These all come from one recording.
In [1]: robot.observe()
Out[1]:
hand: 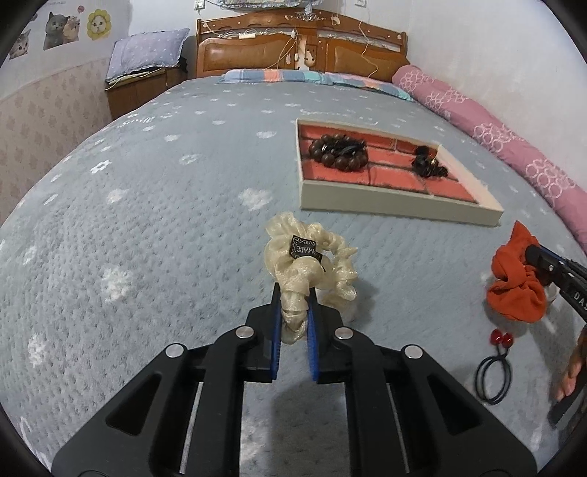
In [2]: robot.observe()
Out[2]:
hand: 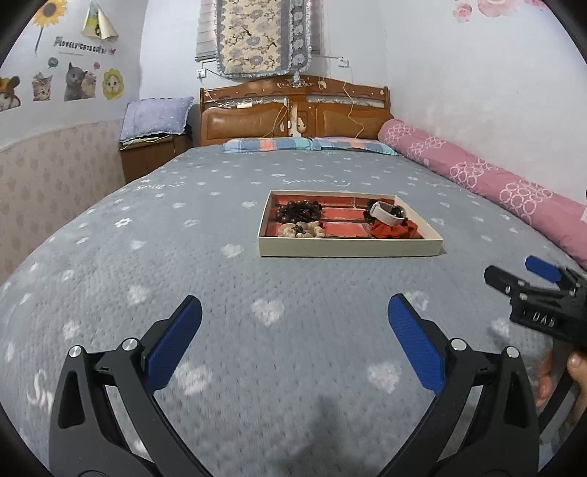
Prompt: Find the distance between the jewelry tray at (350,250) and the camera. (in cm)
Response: 35.5cm

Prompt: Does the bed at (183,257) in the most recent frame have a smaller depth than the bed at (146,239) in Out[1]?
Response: no

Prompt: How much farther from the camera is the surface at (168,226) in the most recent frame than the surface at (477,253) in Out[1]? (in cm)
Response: 23.1cm

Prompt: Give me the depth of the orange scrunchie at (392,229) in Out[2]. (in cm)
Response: 39.1cm

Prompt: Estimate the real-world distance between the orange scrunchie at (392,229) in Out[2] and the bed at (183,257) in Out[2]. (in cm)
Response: 37.4cm

